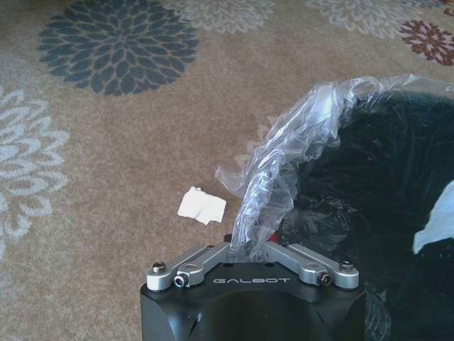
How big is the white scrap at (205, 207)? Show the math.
Actual size ≈ 7.7 cm
Opposite edges: (182, 199), (222, 213)
Size in the image = √((222 - 182)² + (213 - 199)²) = 42 px
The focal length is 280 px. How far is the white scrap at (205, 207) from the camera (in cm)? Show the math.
Distance from the camera = focal length · actual size / size in the image = 280 · 7.7 / 42 = 51.3 cm
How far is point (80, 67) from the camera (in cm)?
63.1
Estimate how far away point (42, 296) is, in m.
0.408
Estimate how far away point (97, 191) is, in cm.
49.6
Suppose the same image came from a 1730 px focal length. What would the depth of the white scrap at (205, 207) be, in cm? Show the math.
Distance from the camera = focal length · actual size / size in the image = 1730 · 7.7 / 42 = 317.2 cm
